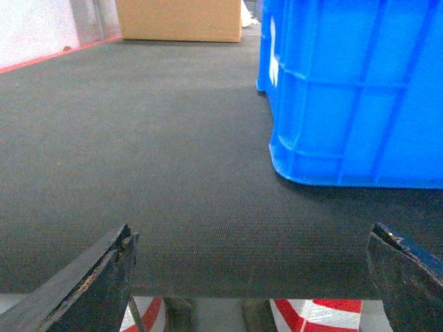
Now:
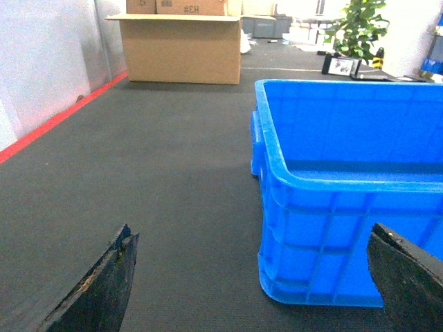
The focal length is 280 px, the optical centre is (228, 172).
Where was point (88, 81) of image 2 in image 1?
[75, 30]
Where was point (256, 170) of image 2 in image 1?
[263, 84]
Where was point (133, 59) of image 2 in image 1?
[126, 12]
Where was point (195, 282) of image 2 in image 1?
[188, 170]
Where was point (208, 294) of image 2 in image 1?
[205, 181]
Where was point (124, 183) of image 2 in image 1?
[107, 98]
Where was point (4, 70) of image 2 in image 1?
out of view
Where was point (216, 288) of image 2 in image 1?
[215, 176]
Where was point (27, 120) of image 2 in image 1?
[0, 51]
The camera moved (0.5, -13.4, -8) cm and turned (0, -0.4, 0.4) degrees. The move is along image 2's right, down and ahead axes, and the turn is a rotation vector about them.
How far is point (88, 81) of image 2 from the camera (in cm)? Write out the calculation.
Same point in image 1: (75, 30)
Lens distortion: small
Without the rotation = (75, 30) rotated by (0, 0.4, -0.4) degrees = (77, 32)
Disparity in y = 32 - 81 = -49 px
Pixels from centre = 32 - 172 = -140 px
Depth = (focal length × move down - pixels from centre × move ahead) / disparity = (280 × (-13.4) - (-140) × (-8)) / (-49) = (-3752 - 1120) / (-49) = -4872 / (-49) = 99.4 cm
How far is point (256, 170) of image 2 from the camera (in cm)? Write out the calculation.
Same point in image 1: (263, 84)
Lens distortion: small
Without the rotation = (263, 84) rotated by (0, 0.4, -0.4) degrees = (264, 84)
Disparity in y = 84 - 170 = -86 px
Pixels from centre = 84 - 172 = -88 px
Depth = (focal length × move down - pixels from centre × move ahead) / disparity = (280 × (-13.4) - (-88) × (-8)) / (-86) = (-3752 - 704) / (-86) = -4456 / (-86) = 51.8 cm
